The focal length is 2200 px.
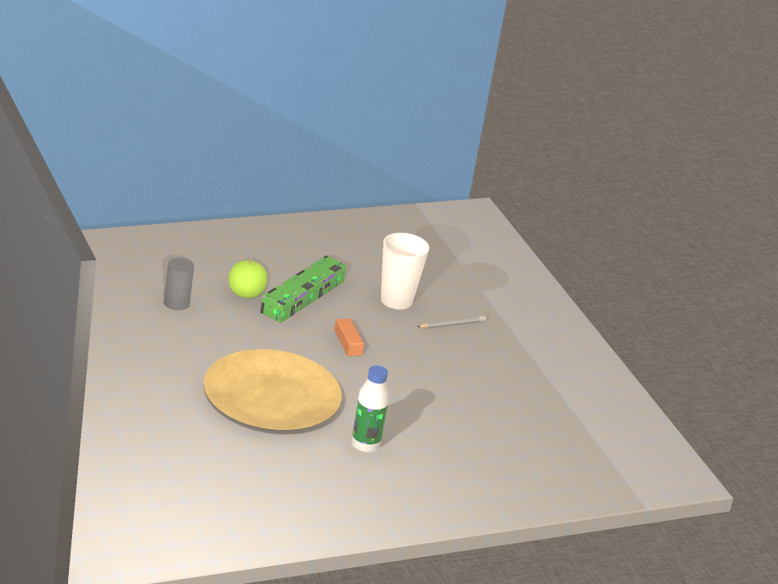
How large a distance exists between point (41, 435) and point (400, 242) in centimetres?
97.7

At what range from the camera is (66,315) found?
2.830 metres

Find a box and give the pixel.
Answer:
(302, 289)

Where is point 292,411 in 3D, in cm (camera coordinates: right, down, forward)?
(-15.4, 19.0, 348.8)

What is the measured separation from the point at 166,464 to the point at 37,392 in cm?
37.8

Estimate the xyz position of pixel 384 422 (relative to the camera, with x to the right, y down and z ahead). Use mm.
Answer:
(-7, 204, 3425)

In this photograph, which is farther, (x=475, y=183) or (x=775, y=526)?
(x=475, y=183)

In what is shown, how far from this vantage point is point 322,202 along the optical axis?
163.72 inches

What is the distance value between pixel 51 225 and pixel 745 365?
2.491 meters

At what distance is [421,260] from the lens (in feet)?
12.286

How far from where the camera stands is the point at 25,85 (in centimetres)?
377.8

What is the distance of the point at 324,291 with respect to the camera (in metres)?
3.796

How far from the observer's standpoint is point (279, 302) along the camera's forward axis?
12.117ft

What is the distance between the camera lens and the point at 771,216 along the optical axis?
5620 millimetres

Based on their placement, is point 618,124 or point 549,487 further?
point 618,124

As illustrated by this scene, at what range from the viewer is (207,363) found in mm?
3573

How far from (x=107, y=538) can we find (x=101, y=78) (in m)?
0.988

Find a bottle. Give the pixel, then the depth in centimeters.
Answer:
(371, 411), 339.2 centimeters

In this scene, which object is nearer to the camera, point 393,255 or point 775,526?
point 393,255
